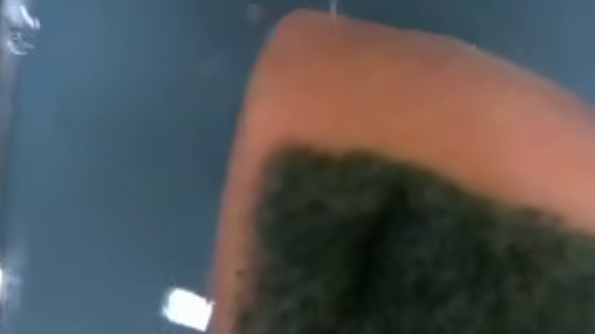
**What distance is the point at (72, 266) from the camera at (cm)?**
Approx. 15.4 centimeters.

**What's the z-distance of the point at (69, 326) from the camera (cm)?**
Approx. 15.9 centimeters.

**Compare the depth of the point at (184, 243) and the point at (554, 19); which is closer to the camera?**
The point at (554, 19).

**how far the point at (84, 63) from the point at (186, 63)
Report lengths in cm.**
Approx. 2.1 centimeters.

